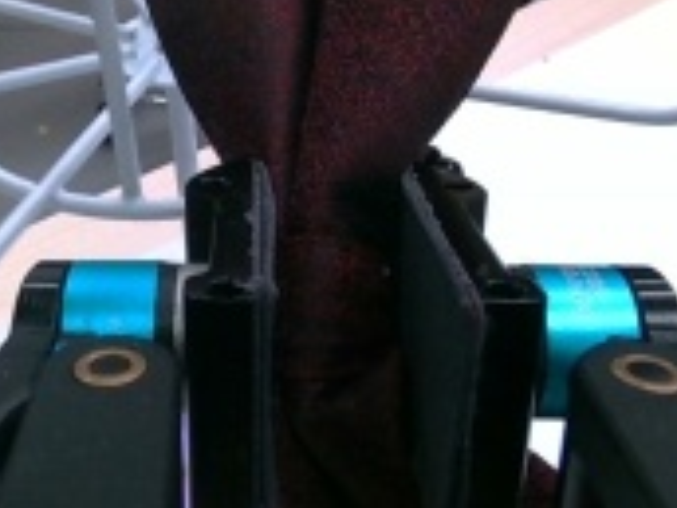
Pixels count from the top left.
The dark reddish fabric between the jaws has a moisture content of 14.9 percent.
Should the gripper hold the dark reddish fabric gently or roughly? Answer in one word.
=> Gently
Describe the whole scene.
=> A black gripper with bright blue parts has its two jaws on either side of a dark reddish fabric. Behind it are white bars, like those of a wire rack, and a bright white surface.
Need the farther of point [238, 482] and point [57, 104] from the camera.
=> Point [57, 104].
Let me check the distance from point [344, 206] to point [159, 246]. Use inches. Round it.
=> 13 inches.
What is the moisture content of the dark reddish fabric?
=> The moisture content of the dark reddish fabric is 14.9 percent.
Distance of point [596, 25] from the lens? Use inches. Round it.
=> 23 inches.
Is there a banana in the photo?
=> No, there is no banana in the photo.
